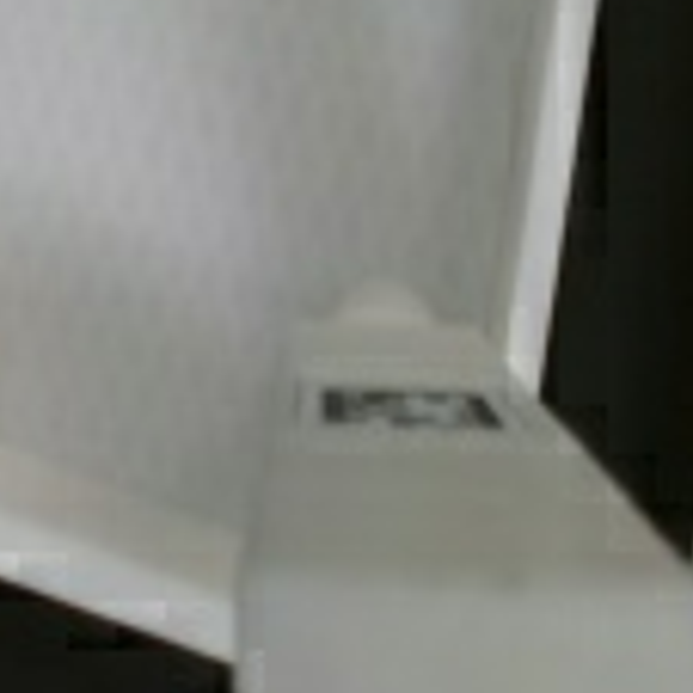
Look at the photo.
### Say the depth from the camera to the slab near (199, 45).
roughly 19.2 cm

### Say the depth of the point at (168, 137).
roughly 19.4 cm

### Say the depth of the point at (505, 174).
roughly 19.1 cm

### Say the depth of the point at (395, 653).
roughly 6.3 cm

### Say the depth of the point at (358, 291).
roughly 19.4 cm

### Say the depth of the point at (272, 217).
roughly 19.4 cm

